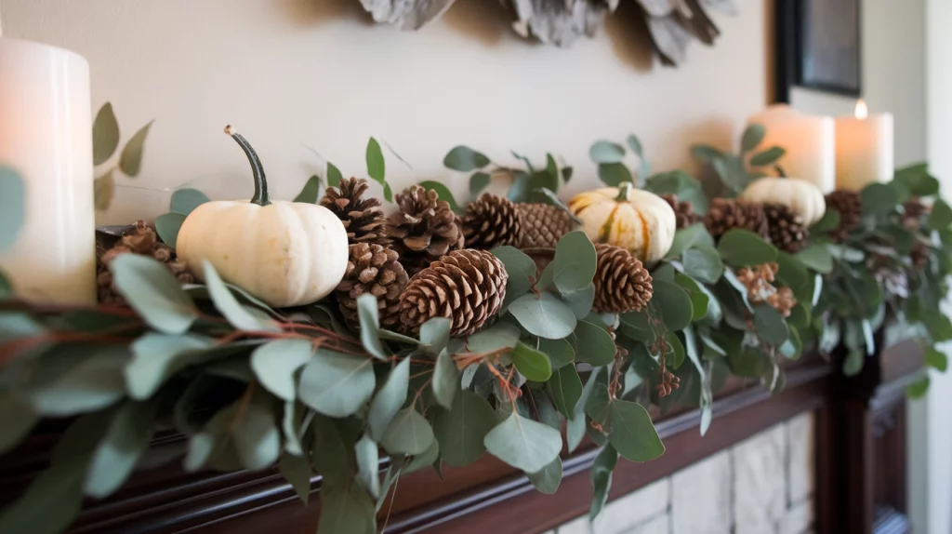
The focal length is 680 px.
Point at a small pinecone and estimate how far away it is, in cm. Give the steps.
Position in the image: (455, 292)
Edges: (400, 314), (507, 273)
Span in pixels = sqrt((507 - 400)^2 + (314 - 273)^2) = 115 px
Real span ≈ 6.7 cm
Distance = focal length * real span / span in pixels = 680 * 6.7 / 115 = 39.6 cm
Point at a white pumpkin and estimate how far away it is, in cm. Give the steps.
Position in the image: (267, 243)
Edges: (185, 220), (345, 268)
Span in pixels = sqrt((345 - 185)^2 + (268 - 220)^2) = 167 px
Real span ≈ 9.2 cm
Distance = focal length * real span / span in pixels = 680 * 9.2 / 167 = 37.5 cm
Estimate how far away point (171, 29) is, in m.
0.474
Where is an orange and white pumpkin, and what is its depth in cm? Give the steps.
Position in the image: (627, 220)
Edges: (570, 200), (673, 236)
Span in pixels = sqrt((673 - 570)^2 + (236 - 200)^2) = 109 px
Real span ≈ 8.5 cm
Distance = focal length * real span / span in pixels = 680 * 8.5 / 109 = 53.0 cm
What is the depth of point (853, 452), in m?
1.050
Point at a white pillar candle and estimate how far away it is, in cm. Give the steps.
Position in the image: (800, 144)
Edges: (766, 109), (835, 178)
Span in pixels = sqrt((835 - 766)^2 + (178 - 109)^2) = 98 px
Real span ≈ 11.8 cm
Distance = focal length * real span / span in pixels = 680 * 11.8 / 98 = 81.9 cm
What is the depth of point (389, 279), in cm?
40.8
